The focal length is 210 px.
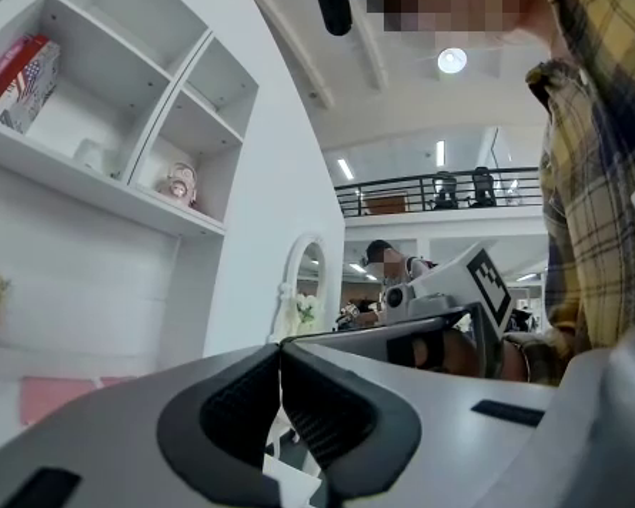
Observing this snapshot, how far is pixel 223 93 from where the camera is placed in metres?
0.701

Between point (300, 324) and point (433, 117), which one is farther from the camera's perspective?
point (433, 117)

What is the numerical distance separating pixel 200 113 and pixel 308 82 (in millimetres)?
5923

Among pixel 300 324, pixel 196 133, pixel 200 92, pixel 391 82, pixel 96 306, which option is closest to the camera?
pixel 96 306

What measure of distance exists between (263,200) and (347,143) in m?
4.957

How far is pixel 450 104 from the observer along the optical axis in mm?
4293

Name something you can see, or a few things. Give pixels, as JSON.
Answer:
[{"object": "shelves", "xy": [74, 183]}]

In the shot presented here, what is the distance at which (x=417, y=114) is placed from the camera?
15.183 ft

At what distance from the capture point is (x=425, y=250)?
375.4 centimetres

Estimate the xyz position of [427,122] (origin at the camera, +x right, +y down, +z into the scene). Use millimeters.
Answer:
(2741, -3063, 4523)

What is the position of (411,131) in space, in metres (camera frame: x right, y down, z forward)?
(2.368, -2.873, 4.707)

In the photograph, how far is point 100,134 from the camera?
1.206 ft

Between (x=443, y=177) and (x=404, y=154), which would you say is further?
(x=404, y=154)

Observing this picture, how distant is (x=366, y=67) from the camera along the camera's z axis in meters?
4.355

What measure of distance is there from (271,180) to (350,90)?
5676mm

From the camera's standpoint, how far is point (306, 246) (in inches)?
57.34

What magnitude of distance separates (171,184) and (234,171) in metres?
0.195

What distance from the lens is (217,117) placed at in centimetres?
51.7
